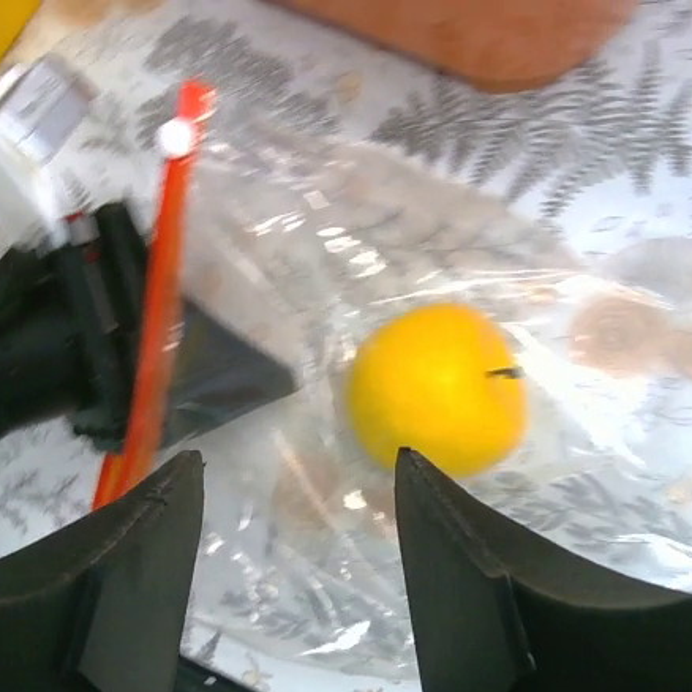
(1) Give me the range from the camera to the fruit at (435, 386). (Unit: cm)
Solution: 25.5cm from the camera.
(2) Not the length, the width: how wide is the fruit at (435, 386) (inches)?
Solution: Looks like 3.0in.
